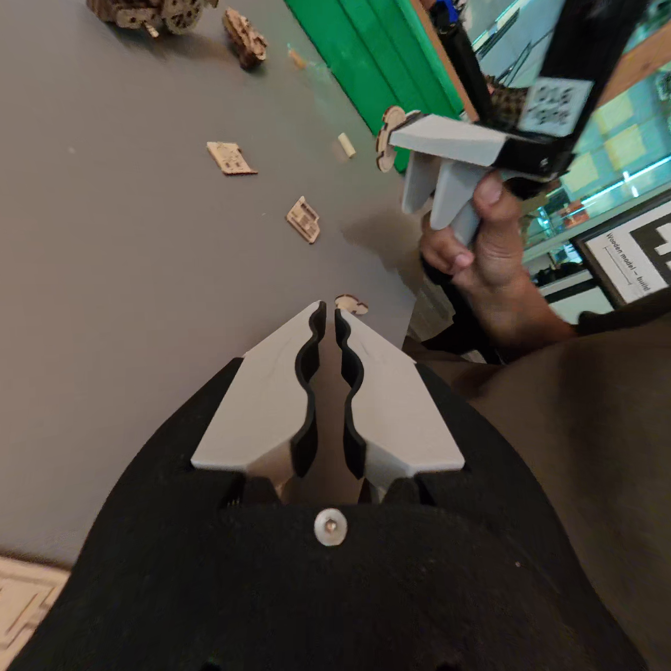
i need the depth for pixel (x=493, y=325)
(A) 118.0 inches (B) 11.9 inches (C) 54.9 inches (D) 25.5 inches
B
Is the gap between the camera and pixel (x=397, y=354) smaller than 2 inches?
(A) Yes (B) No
B
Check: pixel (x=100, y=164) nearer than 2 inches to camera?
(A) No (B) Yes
A
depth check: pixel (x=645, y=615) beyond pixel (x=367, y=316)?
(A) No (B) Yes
A
